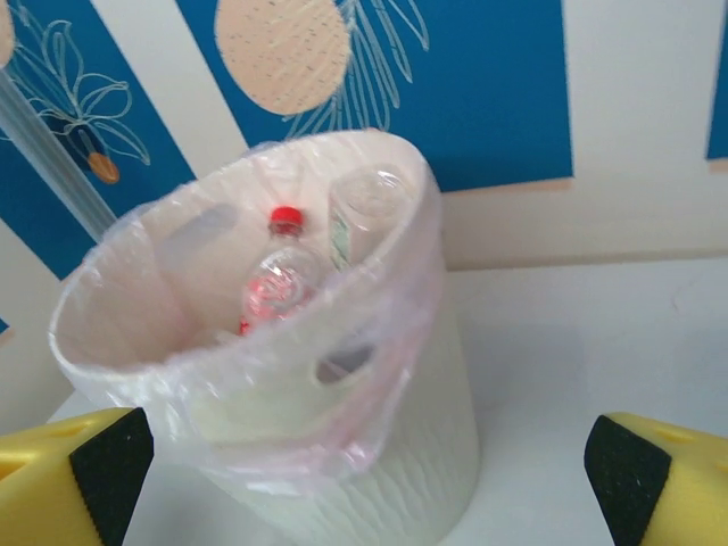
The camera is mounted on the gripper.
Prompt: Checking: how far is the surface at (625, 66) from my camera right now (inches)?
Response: 16.9 in

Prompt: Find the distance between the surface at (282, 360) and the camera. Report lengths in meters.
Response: 0.195 m

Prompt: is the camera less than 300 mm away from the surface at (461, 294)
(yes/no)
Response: No

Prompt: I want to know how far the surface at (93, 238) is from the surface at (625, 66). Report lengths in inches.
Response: 34.7 in

